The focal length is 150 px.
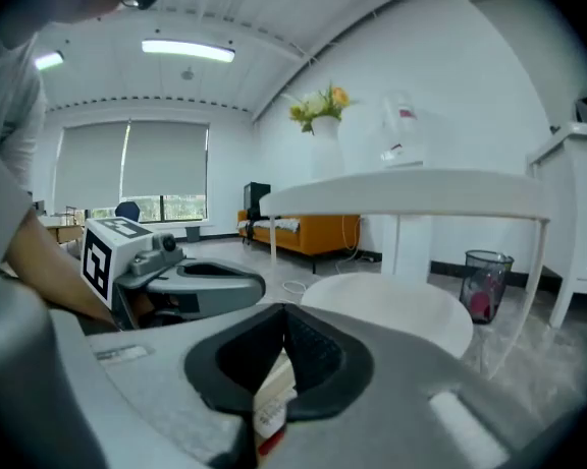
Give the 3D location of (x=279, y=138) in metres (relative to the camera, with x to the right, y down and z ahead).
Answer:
(-0.234, -1.705, 2.440)

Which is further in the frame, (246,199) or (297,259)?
(246,199)

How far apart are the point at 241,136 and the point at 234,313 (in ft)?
12.866

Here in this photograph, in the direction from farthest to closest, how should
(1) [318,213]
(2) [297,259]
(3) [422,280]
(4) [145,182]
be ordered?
1. (4) [145,182]
2. (2) [297,259]
3. (3) [422,280]
4. (1) [318,213]

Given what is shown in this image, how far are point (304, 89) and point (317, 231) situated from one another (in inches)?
90.82

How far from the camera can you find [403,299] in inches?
14.54

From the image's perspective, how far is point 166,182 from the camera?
7.952ft

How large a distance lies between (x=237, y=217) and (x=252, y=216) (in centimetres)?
59.9

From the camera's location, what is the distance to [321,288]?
470 mm

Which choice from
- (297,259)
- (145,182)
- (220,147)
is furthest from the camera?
(220,147)

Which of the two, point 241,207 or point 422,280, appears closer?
point 422,280

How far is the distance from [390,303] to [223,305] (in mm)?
417

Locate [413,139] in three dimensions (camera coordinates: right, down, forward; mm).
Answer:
(816, -624, 783)

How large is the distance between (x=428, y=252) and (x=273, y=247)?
933 mm

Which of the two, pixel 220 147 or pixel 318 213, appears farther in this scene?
pixel 220 147

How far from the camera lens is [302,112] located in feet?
1.273

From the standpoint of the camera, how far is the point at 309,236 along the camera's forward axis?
1.114 m

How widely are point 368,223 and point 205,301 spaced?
1.496 metres

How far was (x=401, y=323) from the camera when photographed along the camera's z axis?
0.909 ft

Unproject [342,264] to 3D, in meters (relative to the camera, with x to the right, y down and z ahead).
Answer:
(0.445, 0.268, 1.349)

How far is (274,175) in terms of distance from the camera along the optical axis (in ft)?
8.814

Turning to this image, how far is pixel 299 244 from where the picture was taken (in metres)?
1.184

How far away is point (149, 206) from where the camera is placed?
7.635 ft
